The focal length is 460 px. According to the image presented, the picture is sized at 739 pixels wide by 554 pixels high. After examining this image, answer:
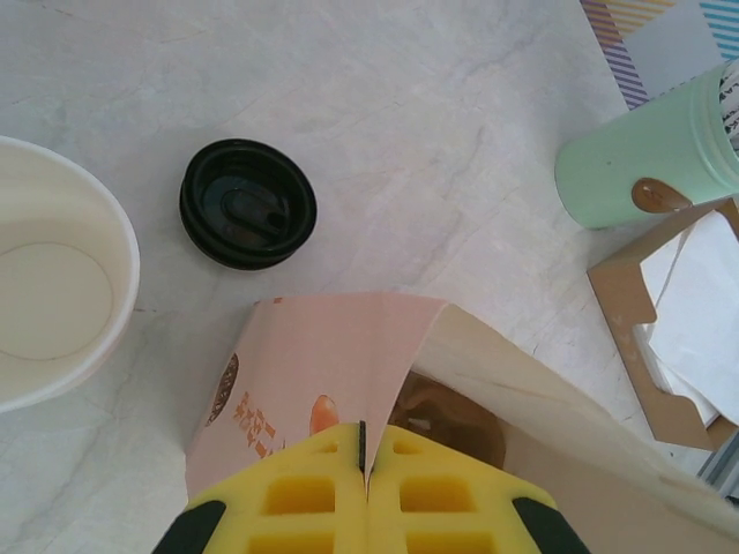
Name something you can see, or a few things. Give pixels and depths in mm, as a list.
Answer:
- mint-green cup (641, 162): 399 mm
- marbled white table (439, 115): 425 mm
- cream-white open cup (46, 290): 234 mm

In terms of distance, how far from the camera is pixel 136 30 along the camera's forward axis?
1.046 feet

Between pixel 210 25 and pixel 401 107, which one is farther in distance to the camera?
pixel 401 107

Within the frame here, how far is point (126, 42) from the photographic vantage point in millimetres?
315

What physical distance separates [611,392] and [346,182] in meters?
0.351

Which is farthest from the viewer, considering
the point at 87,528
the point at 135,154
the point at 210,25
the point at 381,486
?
the point at 210,25

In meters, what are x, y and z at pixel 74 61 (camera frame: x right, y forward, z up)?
(-0.192, 0.299, 0.144)

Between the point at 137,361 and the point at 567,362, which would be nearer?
the point at 137,361

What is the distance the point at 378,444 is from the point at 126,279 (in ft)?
0.397

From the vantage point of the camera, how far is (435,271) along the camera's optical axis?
398 mm

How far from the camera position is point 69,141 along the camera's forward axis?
0.291 m

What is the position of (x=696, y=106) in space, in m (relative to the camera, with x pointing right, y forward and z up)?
(0.264, 0.355, 0.136)

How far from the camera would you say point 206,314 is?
0.313 meters

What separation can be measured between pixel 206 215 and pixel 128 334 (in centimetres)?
9.3

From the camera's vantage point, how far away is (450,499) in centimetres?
7.2

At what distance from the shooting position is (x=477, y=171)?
0.436 meters

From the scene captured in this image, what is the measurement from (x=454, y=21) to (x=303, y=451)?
1.581ft

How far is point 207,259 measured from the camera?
1.044ft
